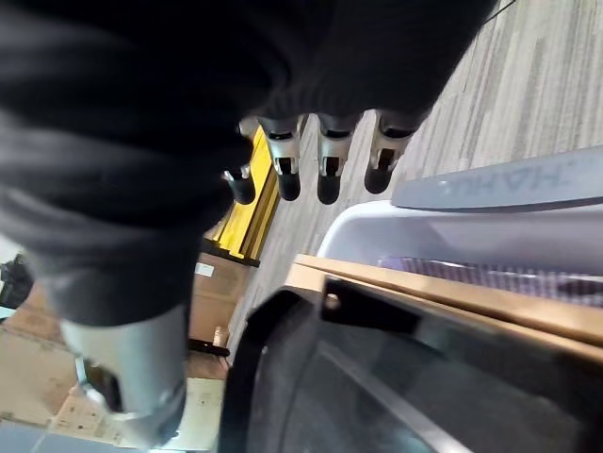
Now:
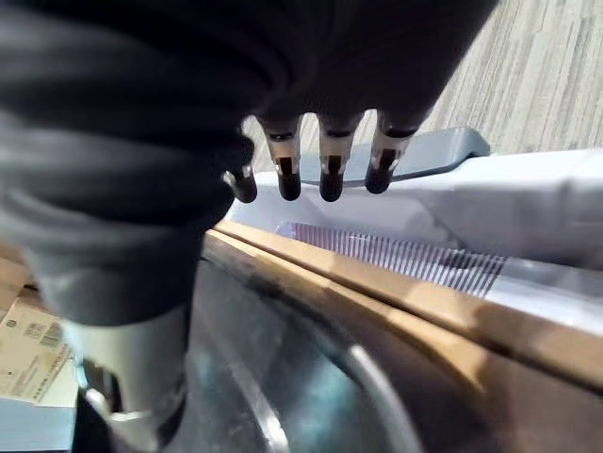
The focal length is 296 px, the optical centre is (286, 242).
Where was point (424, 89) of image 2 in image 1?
on the gripper
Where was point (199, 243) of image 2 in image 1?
on the gripper
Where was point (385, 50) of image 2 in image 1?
on the gripper
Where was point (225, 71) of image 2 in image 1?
on the gripper
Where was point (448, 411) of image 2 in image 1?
out of view
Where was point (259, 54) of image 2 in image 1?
on the gripper
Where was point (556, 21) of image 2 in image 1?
out of view
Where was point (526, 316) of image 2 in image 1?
out of view
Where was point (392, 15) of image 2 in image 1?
on the gripper
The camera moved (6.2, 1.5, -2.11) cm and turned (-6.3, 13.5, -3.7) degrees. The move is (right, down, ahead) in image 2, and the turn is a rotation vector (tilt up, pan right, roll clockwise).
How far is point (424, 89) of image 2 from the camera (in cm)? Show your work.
Same point in image 1: it moves with the camera, so can't triangulate
Depth: about 8.5 cm
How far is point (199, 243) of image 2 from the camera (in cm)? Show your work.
Same point in image 1: it moves with the camera, so can't triangulate
Depth: about 6.0 cm
